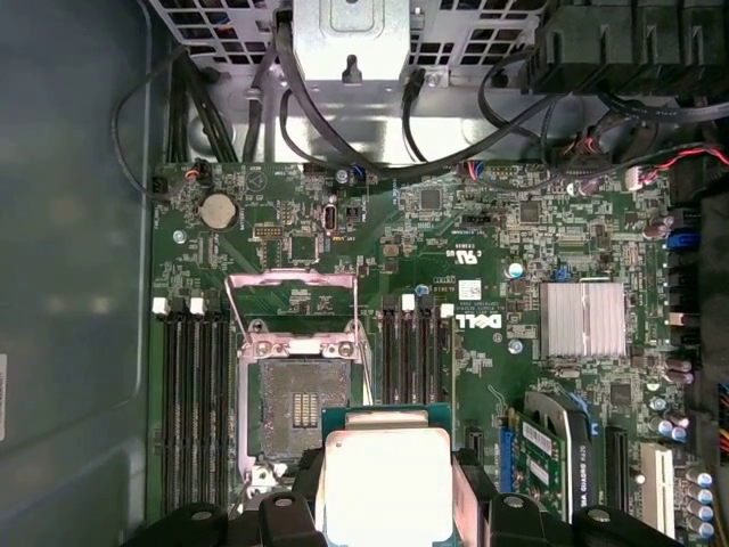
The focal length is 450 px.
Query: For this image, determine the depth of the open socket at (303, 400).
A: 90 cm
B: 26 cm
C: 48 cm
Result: B
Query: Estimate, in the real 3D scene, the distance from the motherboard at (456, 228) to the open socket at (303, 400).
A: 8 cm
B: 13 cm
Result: B
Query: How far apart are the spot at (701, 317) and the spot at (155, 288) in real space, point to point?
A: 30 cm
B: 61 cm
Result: A
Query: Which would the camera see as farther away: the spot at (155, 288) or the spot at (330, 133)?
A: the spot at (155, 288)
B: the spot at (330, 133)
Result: A
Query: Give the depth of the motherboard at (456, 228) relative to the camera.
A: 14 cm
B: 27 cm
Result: B
